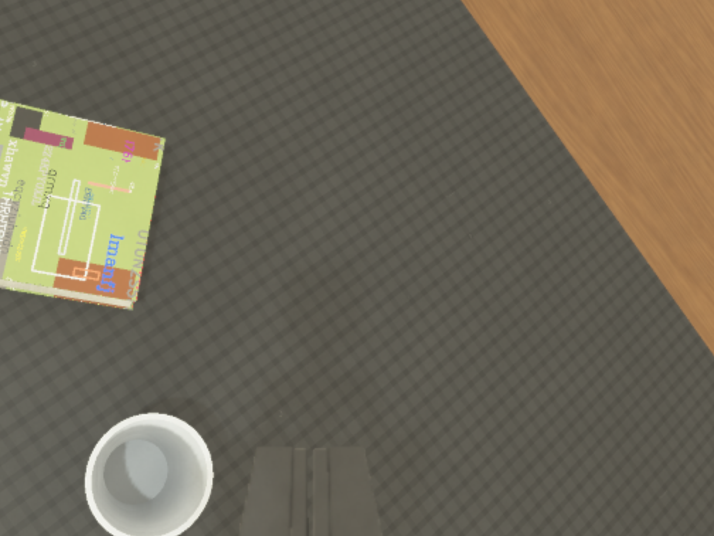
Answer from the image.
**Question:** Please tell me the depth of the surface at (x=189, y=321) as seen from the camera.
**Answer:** 0.489 meters

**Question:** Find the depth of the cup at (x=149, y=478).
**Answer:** 0.452 meters

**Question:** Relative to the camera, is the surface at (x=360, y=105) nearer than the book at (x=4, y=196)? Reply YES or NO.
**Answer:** NO

